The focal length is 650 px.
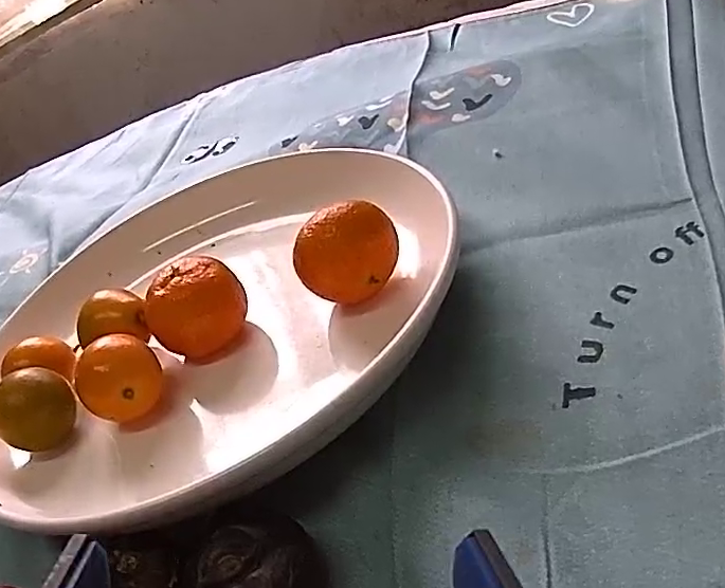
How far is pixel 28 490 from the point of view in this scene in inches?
9.32

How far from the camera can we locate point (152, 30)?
3.353 ft

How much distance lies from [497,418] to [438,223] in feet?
0.30

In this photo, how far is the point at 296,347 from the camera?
0.881 ft

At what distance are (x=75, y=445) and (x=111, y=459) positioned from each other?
28 mm

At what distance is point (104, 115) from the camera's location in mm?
1106

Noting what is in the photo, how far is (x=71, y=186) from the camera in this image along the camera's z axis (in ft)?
1.98

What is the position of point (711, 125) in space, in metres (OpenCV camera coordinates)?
(0.176, -0.089, 0.286)

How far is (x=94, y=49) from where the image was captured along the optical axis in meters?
1.03

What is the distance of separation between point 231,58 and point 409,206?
0.87 m

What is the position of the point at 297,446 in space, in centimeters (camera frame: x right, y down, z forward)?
(-1.9, 4.5, 18.6)

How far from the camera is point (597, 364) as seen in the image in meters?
0.21

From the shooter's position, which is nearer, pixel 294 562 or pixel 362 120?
pixel 294 562

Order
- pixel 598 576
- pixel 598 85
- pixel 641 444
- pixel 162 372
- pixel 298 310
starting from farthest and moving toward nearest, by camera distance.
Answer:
pixel 598 85, pixel 298 310, pixel 162 372, pixel 641 444, pixel 598 576

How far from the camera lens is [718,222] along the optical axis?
9.19 inches

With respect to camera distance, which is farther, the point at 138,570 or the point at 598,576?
the point at 138,570

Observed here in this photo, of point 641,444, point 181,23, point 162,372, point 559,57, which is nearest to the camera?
point 641,444

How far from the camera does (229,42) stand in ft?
3.42

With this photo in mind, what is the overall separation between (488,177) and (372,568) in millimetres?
202

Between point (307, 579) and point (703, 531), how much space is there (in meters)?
0.11

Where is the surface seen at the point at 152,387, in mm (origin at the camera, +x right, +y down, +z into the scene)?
(-85, 37, 253)

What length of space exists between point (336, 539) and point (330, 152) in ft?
0.74

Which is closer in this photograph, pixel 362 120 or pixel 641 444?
pixel 641 444
